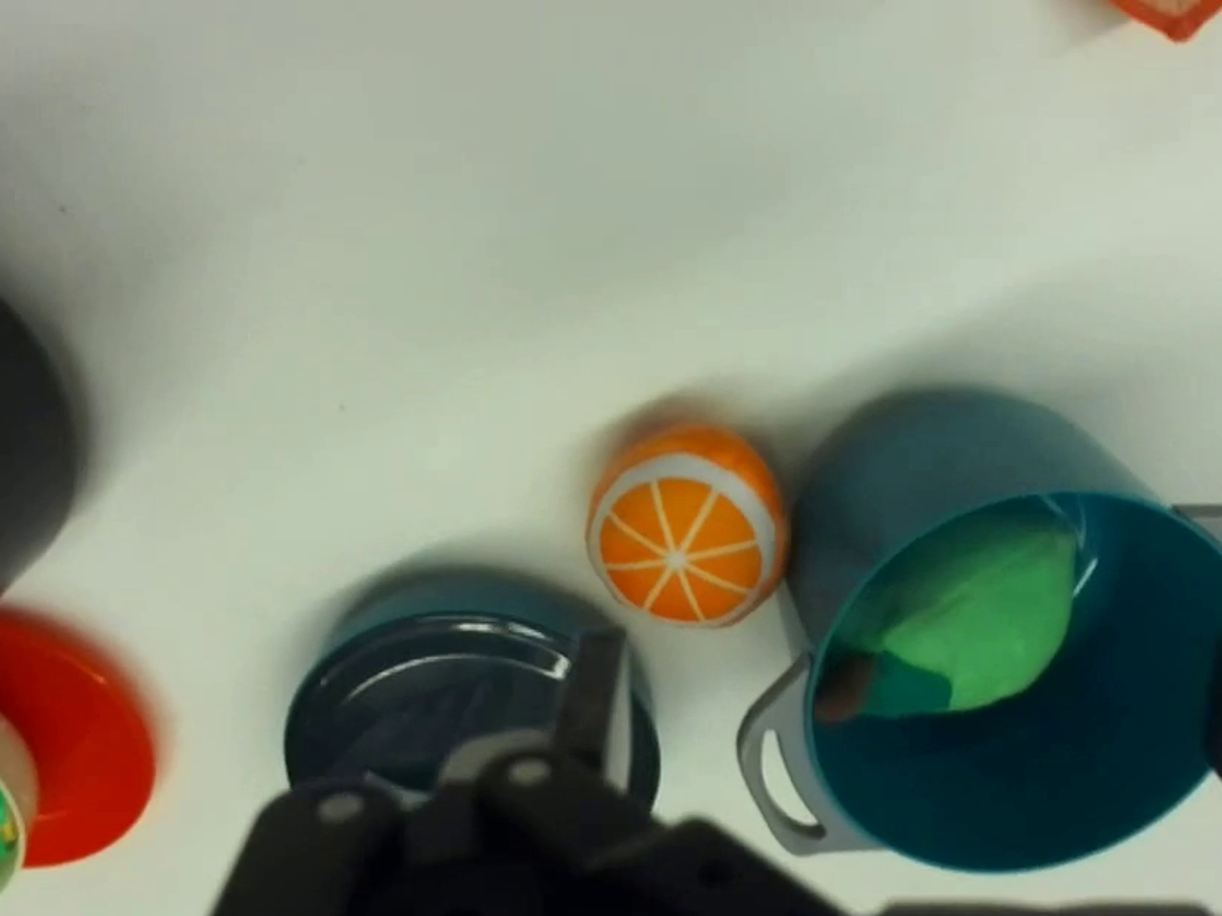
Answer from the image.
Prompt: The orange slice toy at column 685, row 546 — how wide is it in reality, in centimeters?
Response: about 5.4 centimeters

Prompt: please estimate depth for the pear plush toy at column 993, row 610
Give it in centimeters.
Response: about 28.0 centimeters

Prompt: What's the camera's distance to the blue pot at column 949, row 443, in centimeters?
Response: about 27.9 centimeters

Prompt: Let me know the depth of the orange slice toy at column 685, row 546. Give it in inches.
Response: about 10.9 inches

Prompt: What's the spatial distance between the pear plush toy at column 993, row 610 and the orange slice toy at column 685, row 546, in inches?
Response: about 3.2 inches

